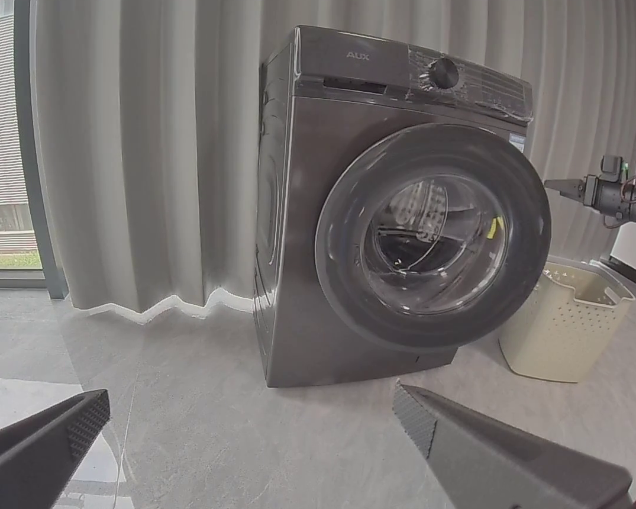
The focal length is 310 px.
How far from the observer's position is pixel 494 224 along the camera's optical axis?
0.74 metres

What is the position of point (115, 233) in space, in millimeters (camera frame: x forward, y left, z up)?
(816, 623, 61)

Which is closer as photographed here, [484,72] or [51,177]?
[484,72]

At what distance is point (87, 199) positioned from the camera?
2.494ft

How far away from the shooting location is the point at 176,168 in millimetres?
824

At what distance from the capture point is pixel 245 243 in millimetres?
1007

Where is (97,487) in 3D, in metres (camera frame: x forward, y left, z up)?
(0.434, 0.415, -0.497)

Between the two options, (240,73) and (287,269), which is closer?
(287,269)

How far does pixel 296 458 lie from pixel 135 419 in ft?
1.30

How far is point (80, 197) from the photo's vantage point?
2.438ft

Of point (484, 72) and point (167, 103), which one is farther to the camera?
point (167, 103)

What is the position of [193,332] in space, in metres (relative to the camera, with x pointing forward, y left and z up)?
(0.947, 0.403, -0.265)

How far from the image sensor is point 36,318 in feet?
2.62

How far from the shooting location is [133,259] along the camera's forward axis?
0.85 m

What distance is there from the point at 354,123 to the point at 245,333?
2.429 ft

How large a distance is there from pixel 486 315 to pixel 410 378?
315mm

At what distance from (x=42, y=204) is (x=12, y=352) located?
0.50 m

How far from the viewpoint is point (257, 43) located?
73.2 centimetres

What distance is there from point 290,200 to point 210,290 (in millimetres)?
649

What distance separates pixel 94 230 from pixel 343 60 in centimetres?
86.9

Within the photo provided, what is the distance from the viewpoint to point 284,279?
639 millimetres
